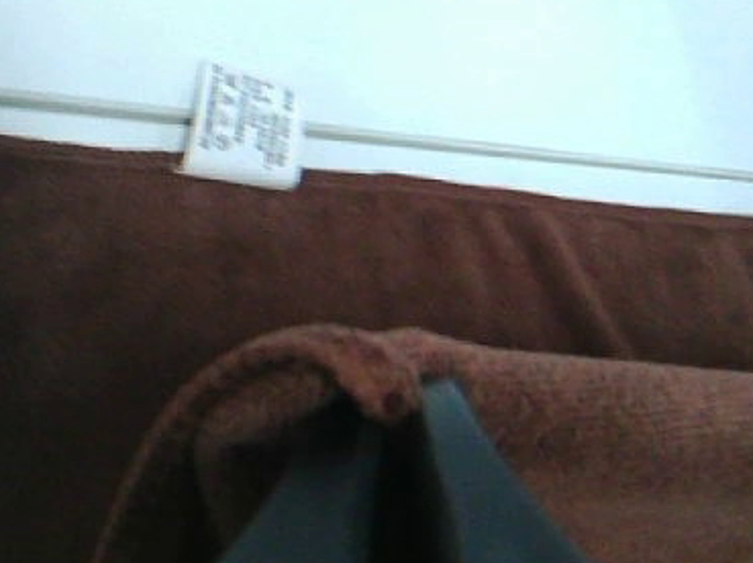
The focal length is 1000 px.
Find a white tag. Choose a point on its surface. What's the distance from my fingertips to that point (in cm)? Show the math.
Where the fingertips would meet: at (385, 452), depth ≈ 12.1 cm
White tag: at (247, 129), depth ≈ 24.1 cm
Ahead = object depth - fingertip depth = 24.1 - 12.1 = 12.0 cm
Right of the fingertips ≈ -3.3 cm
Down from the fingertips ≈ -4.6 cm
Straight-line distance = sqrt(ahead^2 + right^2 + down^2) = sqrt(12.0^2 + (-3.3)^2 + (-4.6)^2) = 13.3 cm
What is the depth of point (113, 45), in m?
0.230
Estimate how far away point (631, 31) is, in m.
0.334
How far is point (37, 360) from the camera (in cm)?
19.8
